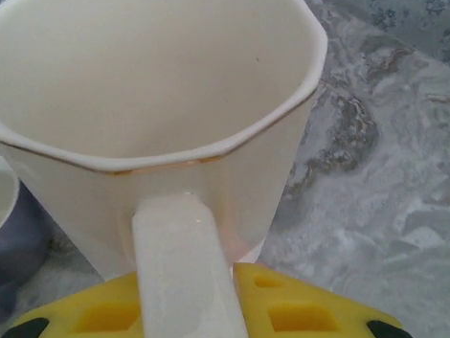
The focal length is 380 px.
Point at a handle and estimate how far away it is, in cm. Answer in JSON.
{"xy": [191, 312], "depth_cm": 5.5}
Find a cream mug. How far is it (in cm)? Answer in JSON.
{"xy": [141, 85], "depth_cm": 13.7}
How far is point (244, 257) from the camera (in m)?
0.108
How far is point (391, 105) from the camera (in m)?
0.419
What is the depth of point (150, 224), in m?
0.066
